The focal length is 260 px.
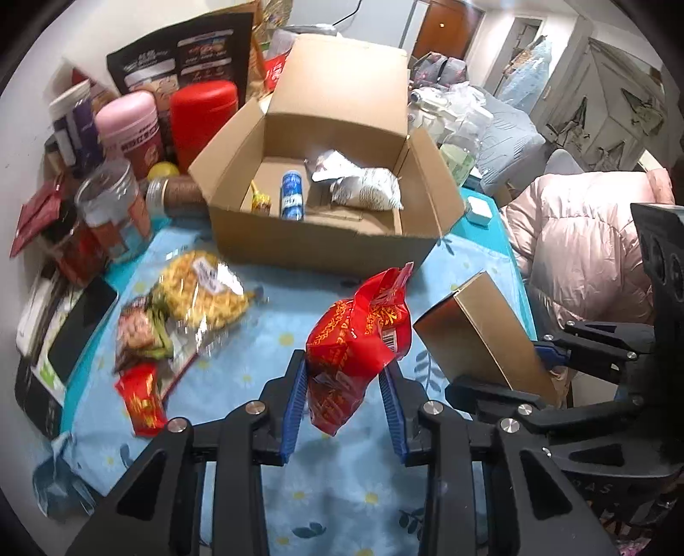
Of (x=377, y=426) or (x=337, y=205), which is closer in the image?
(x=377, y=426)

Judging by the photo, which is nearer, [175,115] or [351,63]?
[175,115]

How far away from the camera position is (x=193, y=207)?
27.7 centimetres

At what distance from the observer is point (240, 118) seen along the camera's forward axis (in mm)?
270

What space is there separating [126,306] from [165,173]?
8.20 inches

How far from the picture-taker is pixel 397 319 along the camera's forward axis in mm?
127

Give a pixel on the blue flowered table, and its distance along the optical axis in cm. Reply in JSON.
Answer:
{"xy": [470, 265], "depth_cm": 36.3}

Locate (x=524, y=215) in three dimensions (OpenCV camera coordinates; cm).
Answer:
(40.0, -16.2, 45.5)

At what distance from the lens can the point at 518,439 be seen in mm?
56

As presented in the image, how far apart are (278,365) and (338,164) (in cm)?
26.5

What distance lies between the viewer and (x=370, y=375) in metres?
0.10

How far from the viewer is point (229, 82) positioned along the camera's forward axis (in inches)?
10.34

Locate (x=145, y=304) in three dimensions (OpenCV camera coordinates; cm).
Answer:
(-18.0, 1.4, 19.3)

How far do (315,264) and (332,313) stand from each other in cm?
17.6

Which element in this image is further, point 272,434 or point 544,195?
point 544,195

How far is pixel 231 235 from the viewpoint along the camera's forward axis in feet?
0.82

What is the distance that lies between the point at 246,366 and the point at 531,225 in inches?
22.65

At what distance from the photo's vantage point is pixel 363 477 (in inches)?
7.68

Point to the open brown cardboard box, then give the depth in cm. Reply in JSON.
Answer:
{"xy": [325, 240], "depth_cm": 24.9}
